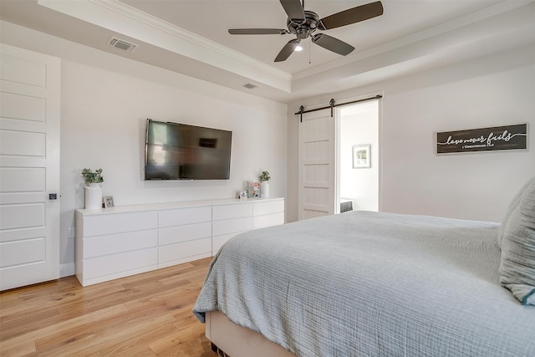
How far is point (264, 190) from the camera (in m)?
4.746
